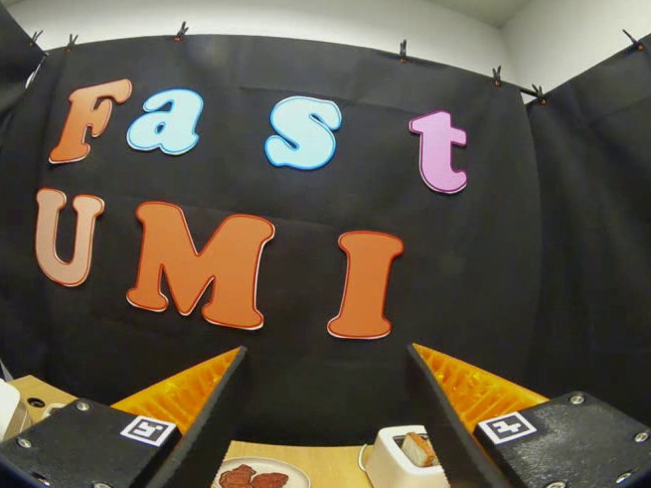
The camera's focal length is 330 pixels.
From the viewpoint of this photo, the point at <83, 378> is 71.5 cm away.
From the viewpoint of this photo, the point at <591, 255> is 75.0 cm away.
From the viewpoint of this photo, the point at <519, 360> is 82.9 cm away.
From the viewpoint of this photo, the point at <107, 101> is 72.4 cm away.
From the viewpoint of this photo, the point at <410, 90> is 92.6 cm away.
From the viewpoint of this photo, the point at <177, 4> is 127.9 cm away.
